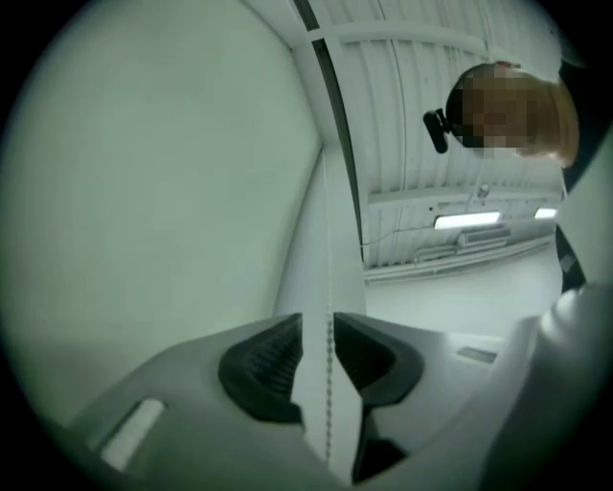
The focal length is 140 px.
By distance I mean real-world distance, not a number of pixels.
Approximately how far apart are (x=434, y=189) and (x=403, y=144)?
673 millimetres

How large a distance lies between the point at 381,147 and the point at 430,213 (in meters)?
1.14

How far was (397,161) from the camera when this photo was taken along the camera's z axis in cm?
122.4

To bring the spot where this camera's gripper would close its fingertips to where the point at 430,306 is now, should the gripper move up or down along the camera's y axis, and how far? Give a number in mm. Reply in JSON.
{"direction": "down", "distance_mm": 958}

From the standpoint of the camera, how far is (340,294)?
0.806 feet

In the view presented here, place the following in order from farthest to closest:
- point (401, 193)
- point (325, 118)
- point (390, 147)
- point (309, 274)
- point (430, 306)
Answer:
1. point (430, 306)
2. point (401, 193)
3. point (390, 147)
4. point (325, 118)
5. point (309, 274)

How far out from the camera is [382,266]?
258.2 centimetres

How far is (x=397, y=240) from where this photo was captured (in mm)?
2036

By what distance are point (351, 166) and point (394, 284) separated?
6.814 feet

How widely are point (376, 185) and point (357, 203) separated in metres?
0.31

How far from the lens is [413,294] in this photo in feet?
6.81

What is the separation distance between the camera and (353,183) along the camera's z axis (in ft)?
4.62

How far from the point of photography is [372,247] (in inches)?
88.00

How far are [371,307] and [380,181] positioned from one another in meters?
1.88

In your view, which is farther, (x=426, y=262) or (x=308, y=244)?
(x=426, y=262)

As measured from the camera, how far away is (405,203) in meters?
1.41

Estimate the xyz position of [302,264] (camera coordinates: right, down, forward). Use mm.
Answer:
(-20, 42, 310)

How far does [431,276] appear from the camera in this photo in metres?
2.08

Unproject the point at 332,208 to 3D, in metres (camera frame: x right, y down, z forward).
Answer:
(0.064, -0.108, 0.421)

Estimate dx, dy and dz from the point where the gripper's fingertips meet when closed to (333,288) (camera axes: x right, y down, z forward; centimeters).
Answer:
(3.3, 2.7, 14.7)

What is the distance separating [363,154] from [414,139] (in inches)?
23.34

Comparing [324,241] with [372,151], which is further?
[372,151]

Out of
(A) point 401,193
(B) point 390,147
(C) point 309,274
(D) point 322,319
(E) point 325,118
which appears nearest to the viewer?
(D) point 322,319

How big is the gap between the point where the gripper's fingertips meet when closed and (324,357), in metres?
0.14

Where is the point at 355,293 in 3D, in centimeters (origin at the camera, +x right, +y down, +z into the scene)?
(7.8, 8.7, 23.9)

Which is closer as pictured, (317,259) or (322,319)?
(322,319)
